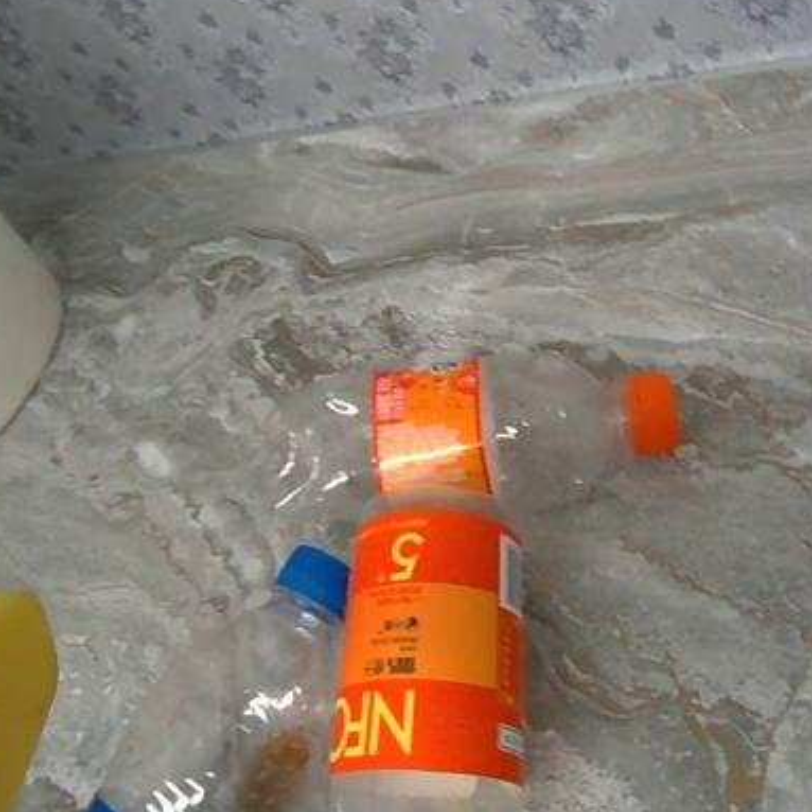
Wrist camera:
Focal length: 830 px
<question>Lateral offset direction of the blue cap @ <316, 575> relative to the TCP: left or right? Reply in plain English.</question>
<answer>The blue cap @ <316, 575>? left.</answer>
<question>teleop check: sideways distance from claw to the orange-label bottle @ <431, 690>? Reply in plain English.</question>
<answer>About 0.2 in to the left, I think.</answer>
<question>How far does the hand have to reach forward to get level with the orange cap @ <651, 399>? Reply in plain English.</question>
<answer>Close to 7.4 in.</answer>
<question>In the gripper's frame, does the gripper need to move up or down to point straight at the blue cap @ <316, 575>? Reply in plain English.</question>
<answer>In the gripper frame, the vertical direction toward the blue cap @ <316, 575> is down.</answer>
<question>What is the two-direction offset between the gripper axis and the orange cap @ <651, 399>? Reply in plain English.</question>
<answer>It's 2.9 in to the right and 3.4 in down in the gripper's frame.</answer>
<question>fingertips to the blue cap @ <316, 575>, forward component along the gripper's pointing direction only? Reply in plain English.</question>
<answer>Around 5.9 in to go.</answer>
